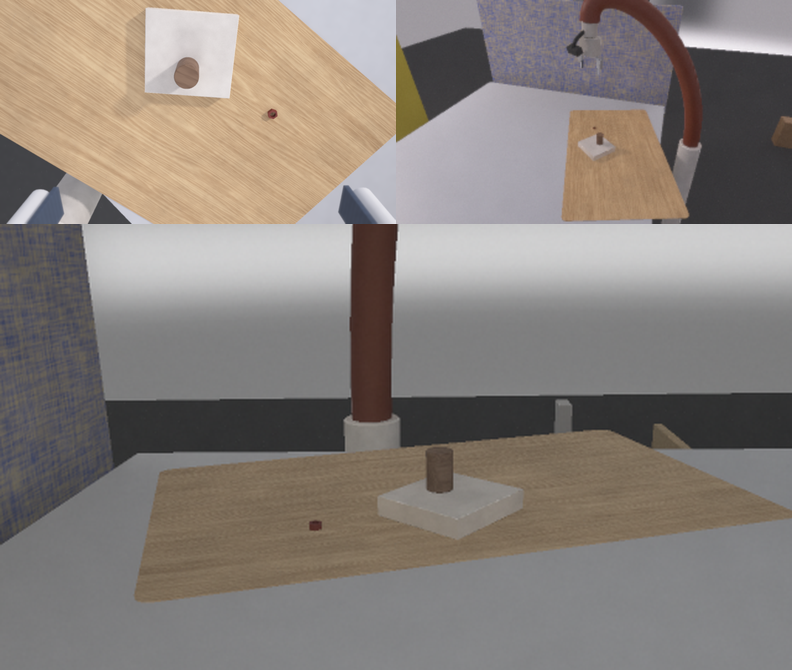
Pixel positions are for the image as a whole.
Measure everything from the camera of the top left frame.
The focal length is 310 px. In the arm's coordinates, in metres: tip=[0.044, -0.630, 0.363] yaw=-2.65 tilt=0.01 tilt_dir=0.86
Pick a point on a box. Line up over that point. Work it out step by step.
Box: at (193, 42)
Going straight down, the gripper lands at: (201, 37)
Gap right in the picture ≈ -0.009 m
Gap up in the picture ≈ -0.006 m
Picture right, in the arm's axes = (cos(yaw), sin(yaw)) = (cos(-2.65), sin(-2.65)) = (-0.882, -0.472)
Picture up, in the arm's axes = (-sin(yaw), cos(yaw)) = (0.472, -0.882)
Move = gap right × picture right + gap up × picture up = -0.009 × (-0.882, -0.472) + (-0.006) × (0.472, -0.882) = (0.005, 0.010) m
Target = tip + move = (0.044, -0.630) + (0.005, 0.010) = (0.049, -0.620) m
Distance to move = √(0.005² + 0.010²) = 0.011 m
Lined up before moving (within 0.02 m)? 0.011 < 0.02, so yes
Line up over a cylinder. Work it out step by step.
Cylinder: at (187, 73)
Going straight down, the gripper lands at: (201, 37)
Gap right in the picture ≈ -0.017 m
Gap up in the picture ≈ -0.035 m
Picture right, in the arm's axes = (cos(yaw), sin(yaw)) = (cos(-2.65), sin(-2.65)) = (-0.882, -0.472)
Picture up, in the arm's axes = (-sin(yaw), cos(yaw)) = (0.472, -0.882)
Move = gap right × picture right + gap up × picture up = -0.017 × (-0.882, -0.472) + (-0.035) × (0.472, -0.882) = (-0.002, 0.039) m
Target = tip + move = (0.044, -0.630) + (-0.002, 0.039) = (0.042, -0.591) m
Distance to move = √((-0.002)² + 0.039²) = 0.039 m
Lined up before moving (within 0.02 m)? 0.039 ≥ 0.02, so no
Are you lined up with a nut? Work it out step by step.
Nut: at (274, 115)
Going straight down, the gripper lands at: (201, 37)
Gap right in the picture ≈ 0.108 m
Gap up in the picture ≈ -0.118 m
Picture right, in the arm's axes = (cos(yaw), sin(yaw)) = (cos(-2.65), sin(-2.65)) = (-0.882, -0.472)
Picture up, in the arm's axes = (-sin(yaw), cos(yaw)) = (0.472, -0.882)
Move = gap right × picture right + gap up × picture up = 0.108 × (-0.882, -0.472) + (-0.118) × (0.472, -0.882) = (-0.151, 0.053) m
Target = tip + move = (0.044, -0.630) + (-0.151, 0.053) = (-0.107, -0.577) m
Distance to move = √((-0.151)² + 0.053²) = 0.160 m
Lined up (within 0.02 m)? 0.160 ≥ 0.02, so no
